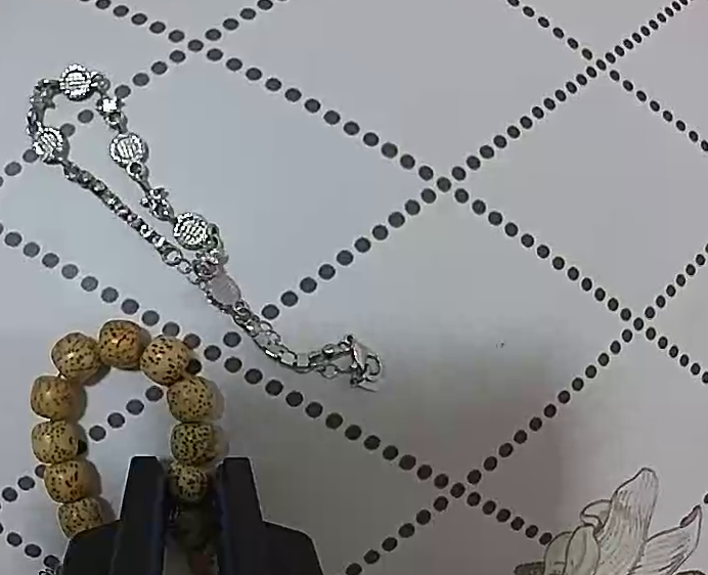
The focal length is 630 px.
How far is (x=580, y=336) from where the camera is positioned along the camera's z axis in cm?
14.7

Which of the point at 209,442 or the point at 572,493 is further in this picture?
the point at 572,493

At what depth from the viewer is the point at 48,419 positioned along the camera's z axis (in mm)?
116

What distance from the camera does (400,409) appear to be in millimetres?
135

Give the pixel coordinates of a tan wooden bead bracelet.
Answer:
(90, 385)

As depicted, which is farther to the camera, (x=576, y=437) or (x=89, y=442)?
(x=576, y=437)

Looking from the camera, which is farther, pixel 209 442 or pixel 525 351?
pixel 525 351

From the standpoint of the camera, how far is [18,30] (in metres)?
0.12

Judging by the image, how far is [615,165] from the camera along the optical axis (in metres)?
0.15

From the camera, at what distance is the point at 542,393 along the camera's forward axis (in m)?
0.14

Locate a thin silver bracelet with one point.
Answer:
(151,193)

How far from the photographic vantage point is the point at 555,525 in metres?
0.14

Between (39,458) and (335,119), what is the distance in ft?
0.32

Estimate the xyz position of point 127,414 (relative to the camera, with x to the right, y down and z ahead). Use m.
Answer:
(-0.046, 0.026, 0.121)

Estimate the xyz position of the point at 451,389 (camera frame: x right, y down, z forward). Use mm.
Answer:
(22, 22, 138)

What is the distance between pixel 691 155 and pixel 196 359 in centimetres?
14.6

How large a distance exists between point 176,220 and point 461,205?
6.3 centimetres

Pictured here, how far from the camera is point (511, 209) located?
145 mm

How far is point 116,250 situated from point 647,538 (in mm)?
153
